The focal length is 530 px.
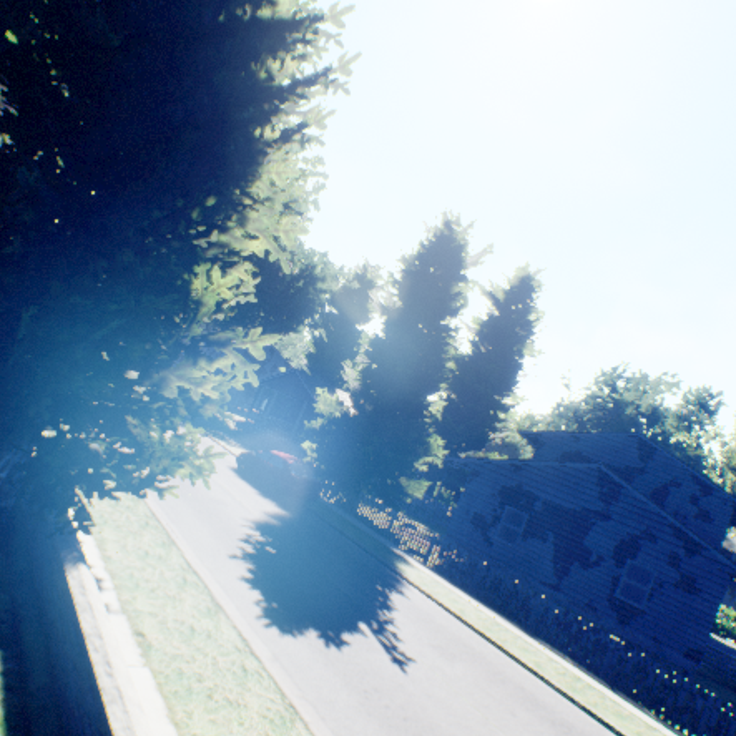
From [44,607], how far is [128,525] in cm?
441

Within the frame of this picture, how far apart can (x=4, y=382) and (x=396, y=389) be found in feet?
66.6

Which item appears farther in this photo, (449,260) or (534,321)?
(534,321)

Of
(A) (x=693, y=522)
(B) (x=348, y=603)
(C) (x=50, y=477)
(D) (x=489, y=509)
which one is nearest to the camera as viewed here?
(C) (x=50, y=477)

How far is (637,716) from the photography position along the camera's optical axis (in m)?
13.8

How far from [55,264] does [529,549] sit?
21897 millimetres

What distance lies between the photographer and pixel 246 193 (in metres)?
8.69

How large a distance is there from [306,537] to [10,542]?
10.5m

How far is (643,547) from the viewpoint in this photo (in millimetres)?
21940

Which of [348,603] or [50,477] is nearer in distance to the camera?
[50,477]

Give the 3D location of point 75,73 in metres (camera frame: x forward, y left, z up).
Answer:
(7.50, 4.32, 4.32)

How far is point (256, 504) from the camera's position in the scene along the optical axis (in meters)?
19.2

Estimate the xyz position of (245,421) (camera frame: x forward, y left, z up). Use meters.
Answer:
(58.73, 13.99, -6.02)

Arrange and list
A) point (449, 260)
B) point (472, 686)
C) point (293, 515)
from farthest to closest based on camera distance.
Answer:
point (449, 260) > point (293, 515) > point (472, 686)

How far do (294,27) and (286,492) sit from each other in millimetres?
17476

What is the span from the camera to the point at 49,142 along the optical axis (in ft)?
25.3

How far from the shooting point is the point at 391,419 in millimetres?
25513

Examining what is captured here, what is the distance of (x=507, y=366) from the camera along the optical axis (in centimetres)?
5198

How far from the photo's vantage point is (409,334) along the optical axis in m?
27.6

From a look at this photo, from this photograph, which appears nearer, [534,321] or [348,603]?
[348,603]

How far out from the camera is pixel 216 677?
7009mm

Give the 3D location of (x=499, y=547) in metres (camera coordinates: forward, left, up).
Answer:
(24.24, -5.74, -8.02)

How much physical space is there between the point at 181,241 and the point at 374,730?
8.44 m
